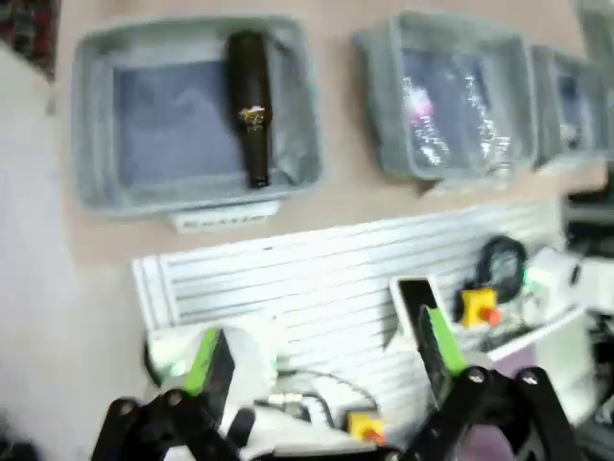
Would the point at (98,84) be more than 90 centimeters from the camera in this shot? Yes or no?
No.
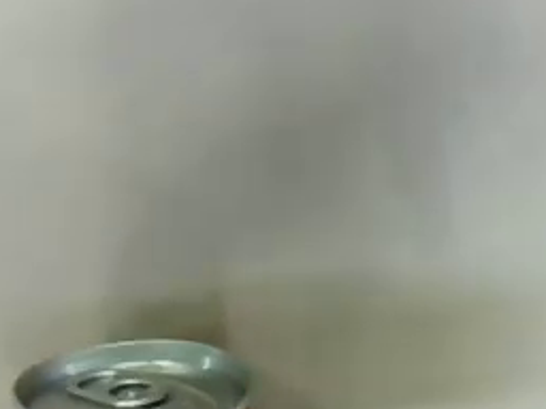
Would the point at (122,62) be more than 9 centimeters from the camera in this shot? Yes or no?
Yes.
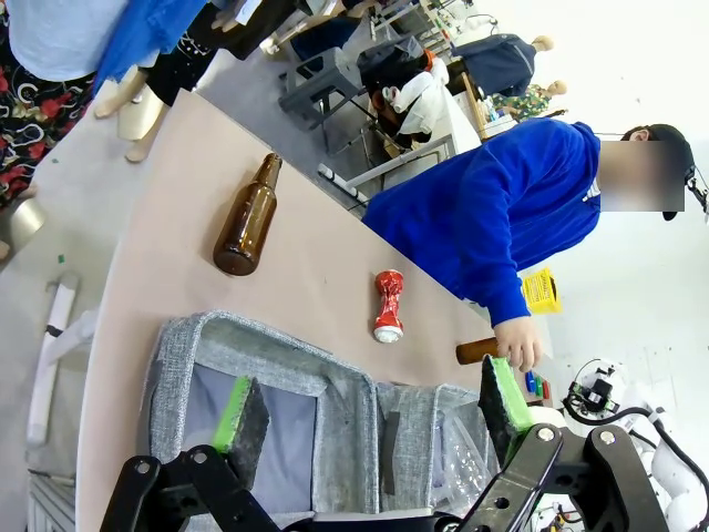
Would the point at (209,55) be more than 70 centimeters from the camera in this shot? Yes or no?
Yes.
